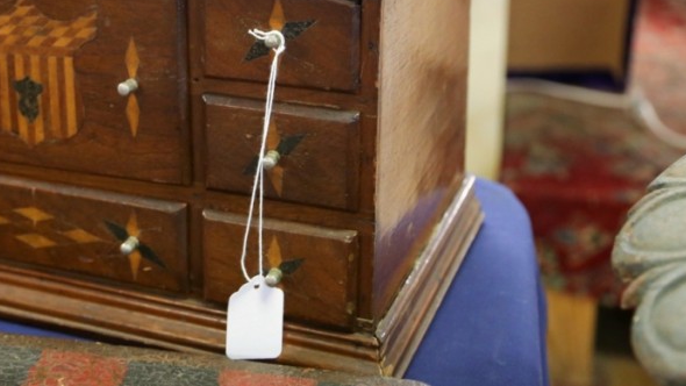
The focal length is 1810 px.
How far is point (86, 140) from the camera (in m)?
0.949
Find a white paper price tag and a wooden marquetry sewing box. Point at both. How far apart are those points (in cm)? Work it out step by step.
White paper price tag: at (255, 322), depth ≈ 90.7 cm
Wooden marquetry sewing box: at (124, 119), depth ≈ 93.4 cm
Difference in the image plane ≈ 12.0 cm
Depth difference = 93.4 − 90.7 = 2.7 cm
Distance = √(difference in the image plane² + depth difference²) = √(12.0² + 2.7²) = 12.3 cm
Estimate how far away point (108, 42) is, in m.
0.926
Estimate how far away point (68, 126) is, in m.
0.950
